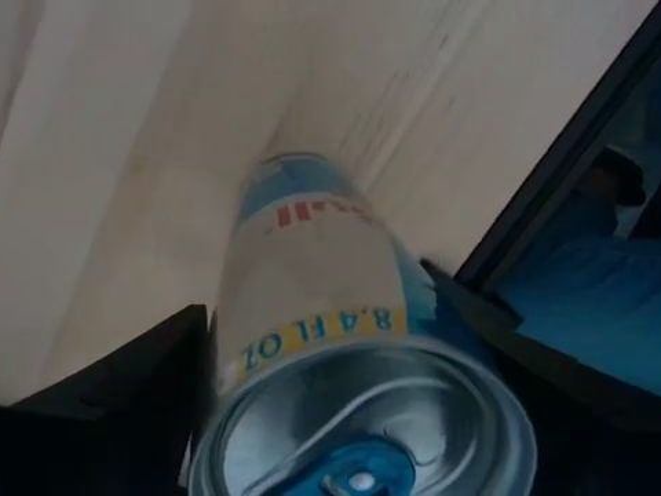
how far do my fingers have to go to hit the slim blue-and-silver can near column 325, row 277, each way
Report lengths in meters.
Left 0.003 m, up 0.023 m, back 0.022 m
